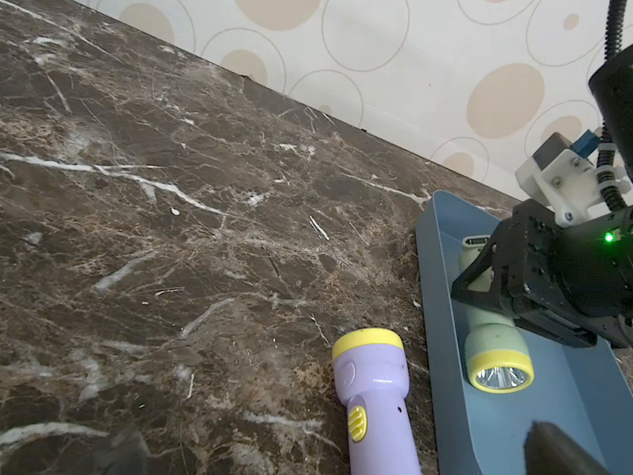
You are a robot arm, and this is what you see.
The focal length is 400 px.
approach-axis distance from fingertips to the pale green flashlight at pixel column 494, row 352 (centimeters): 15.7
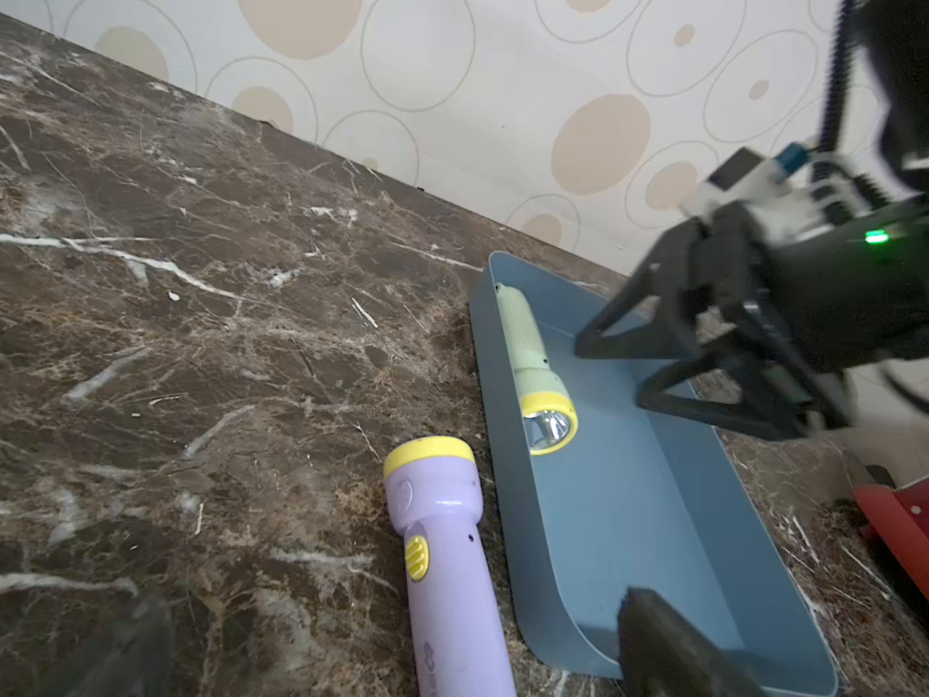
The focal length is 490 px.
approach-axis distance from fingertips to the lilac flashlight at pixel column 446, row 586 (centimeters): 7.2
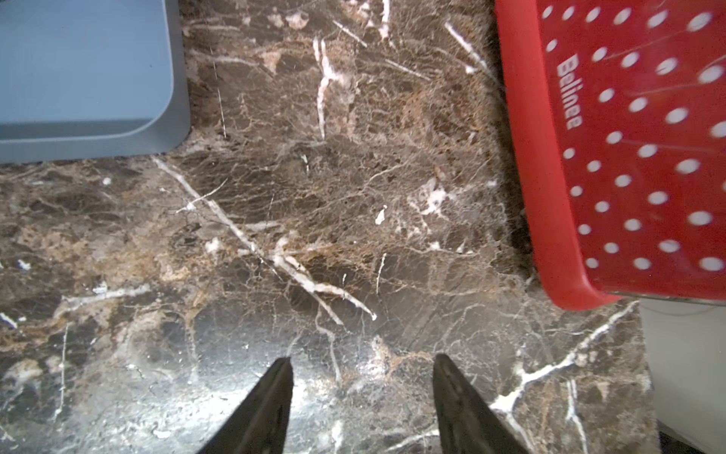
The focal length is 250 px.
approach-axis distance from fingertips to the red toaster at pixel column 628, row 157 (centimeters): 8.3
